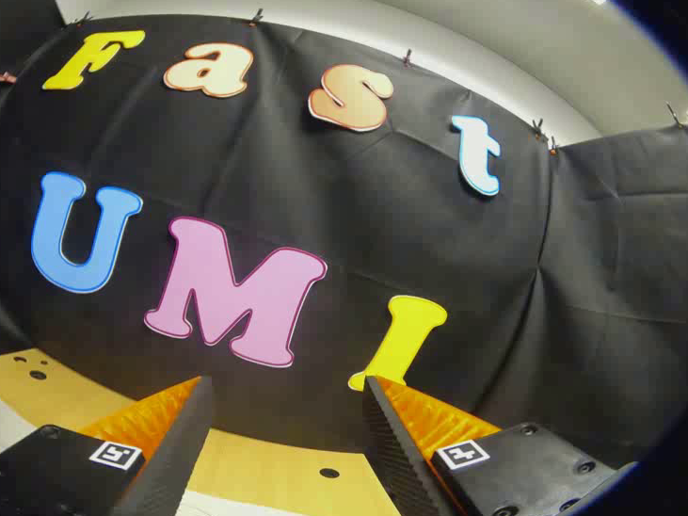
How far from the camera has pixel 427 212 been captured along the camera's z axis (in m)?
0.720

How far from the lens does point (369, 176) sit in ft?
2.265

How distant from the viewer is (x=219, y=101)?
65.7 cm

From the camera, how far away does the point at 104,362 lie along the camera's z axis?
0.604 metres

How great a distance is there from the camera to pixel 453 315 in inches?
29.26

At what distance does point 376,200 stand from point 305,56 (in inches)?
22.85

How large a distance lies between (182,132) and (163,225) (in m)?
0.287

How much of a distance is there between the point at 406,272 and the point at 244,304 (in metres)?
0.389

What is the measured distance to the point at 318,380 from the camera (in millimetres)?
705

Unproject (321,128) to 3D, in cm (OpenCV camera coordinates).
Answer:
(-4.6, -36.8, 69.7)

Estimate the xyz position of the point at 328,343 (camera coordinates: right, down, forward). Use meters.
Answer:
(-0.031, 0.231, 0.699)

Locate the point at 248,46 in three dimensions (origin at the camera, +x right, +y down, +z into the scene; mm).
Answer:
(-276, -795, 729)

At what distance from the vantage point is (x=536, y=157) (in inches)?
32.91

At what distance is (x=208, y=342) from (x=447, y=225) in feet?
2.212

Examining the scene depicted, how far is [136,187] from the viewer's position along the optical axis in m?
0.608

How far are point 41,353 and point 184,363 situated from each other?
22.97 inches

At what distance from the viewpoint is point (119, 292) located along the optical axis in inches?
23.77

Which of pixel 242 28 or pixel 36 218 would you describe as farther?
pixel 242 28

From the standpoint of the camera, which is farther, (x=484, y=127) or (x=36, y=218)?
(x=484, y=127)

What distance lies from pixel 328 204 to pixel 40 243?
31.50 inches
